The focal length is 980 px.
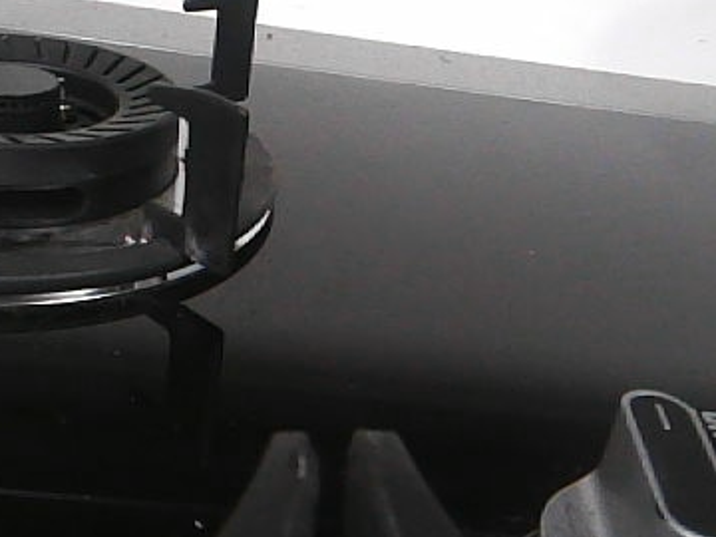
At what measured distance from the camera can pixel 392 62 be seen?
0.536m

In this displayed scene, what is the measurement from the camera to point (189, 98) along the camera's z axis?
252 millimetres

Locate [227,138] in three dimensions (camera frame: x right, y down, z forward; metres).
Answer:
(-0.034, -0.034, 0.251)

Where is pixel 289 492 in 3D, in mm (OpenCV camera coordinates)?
(-6, 21, 92)

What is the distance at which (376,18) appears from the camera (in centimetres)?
56.5

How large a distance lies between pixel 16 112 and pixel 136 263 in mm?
68

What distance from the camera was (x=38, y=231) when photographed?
279 millimetres

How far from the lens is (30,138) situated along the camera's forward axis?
276 millimetres

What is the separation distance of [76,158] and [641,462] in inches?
6.90

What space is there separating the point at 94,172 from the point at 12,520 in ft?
0.385

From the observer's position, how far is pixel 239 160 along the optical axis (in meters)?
0.255

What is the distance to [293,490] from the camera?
0.305 feet

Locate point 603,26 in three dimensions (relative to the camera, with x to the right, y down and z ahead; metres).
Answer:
(0.144, -0.142, 0.575)

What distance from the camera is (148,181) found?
0.995 ft

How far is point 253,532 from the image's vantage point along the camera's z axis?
8.5cm
